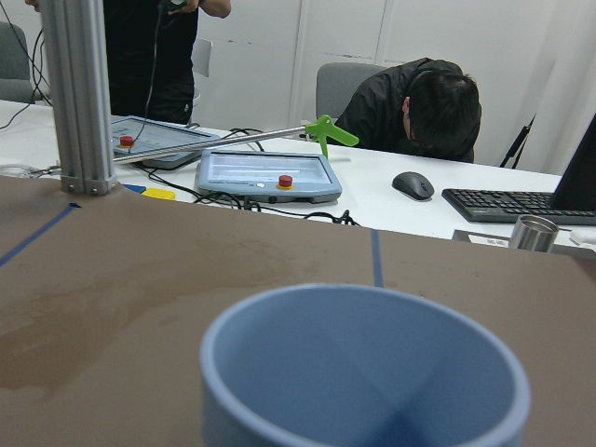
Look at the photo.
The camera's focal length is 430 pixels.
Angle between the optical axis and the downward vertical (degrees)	62°
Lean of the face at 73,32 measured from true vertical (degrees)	3°
